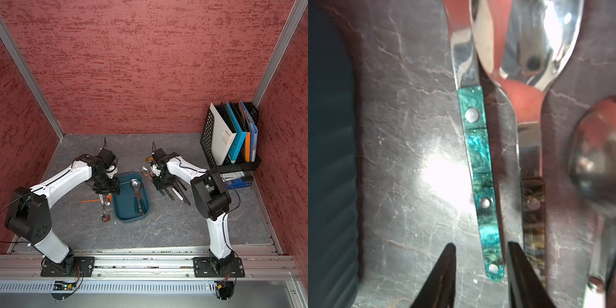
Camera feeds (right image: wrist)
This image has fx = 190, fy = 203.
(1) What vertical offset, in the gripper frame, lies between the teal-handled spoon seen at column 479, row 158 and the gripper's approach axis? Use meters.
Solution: Up: 0.041m.
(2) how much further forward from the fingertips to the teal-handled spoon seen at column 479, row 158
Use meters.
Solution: Approximately 0.021m.
